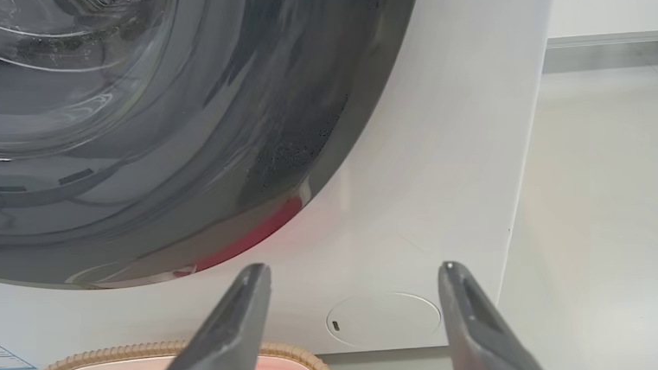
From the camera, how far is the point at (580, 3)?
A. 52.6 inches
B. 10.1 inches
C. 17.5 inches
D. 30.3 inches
D.
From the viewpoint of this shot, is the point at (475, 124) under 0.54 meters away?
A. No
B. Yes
B.
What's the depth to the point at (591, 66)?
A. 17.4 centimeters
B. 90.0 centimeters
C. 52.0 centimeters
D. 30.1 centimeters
B.
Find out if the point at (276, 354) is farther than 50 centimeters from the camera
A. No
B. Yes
A.
